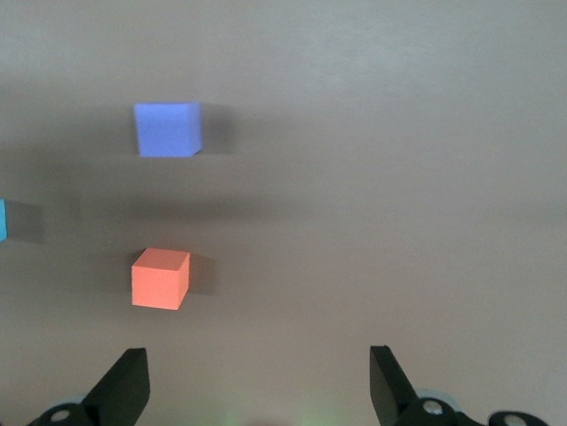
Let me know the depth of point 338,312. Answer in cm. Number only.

57.0

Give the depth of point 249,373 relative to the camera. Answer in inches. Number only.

24.1

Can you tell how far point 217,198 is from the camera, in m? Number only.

0.517

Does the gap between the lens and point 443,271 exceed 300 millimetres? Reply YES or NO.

YES.

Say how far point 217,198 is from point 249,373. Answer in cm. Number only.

29.9

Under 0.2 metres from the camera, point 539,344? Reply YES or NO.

NO.

